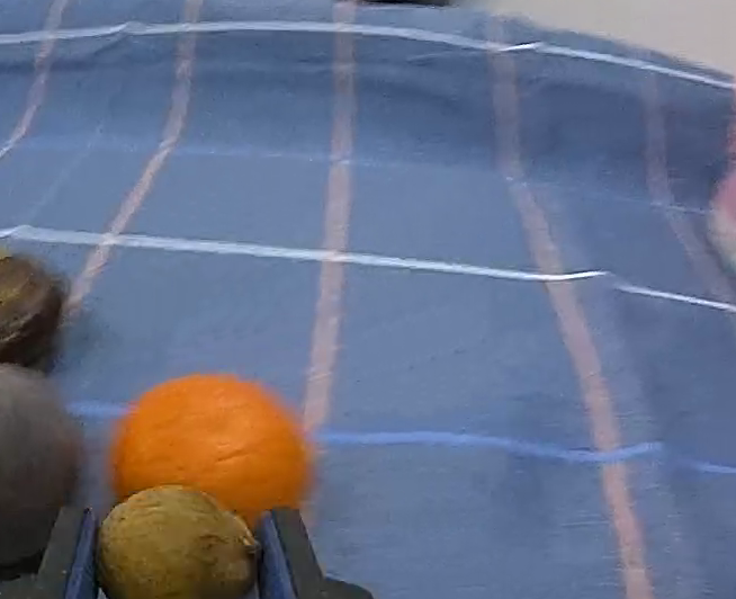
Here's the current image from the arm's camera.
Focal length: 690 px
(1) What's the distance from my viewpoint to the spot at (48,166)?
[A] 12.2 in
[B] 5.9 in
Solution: [A]
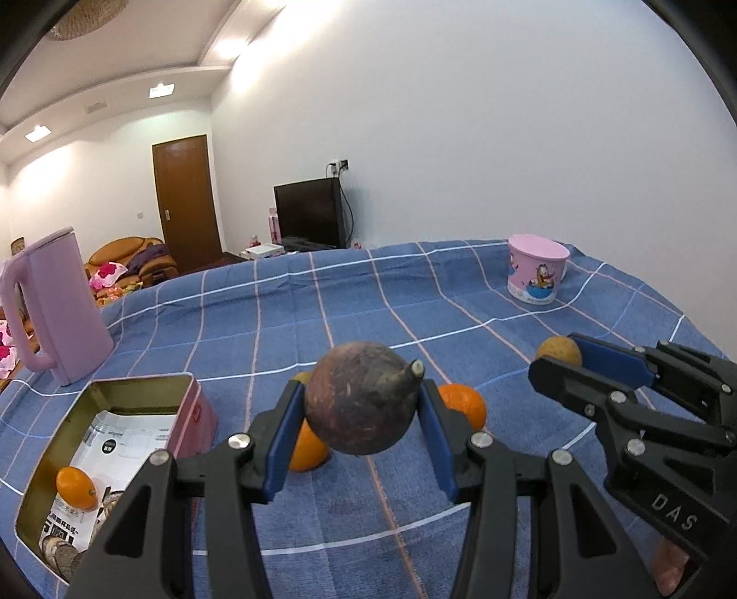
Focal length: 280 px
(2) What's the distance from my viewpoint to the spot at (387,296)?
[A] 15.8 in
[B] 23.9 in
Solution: [A]
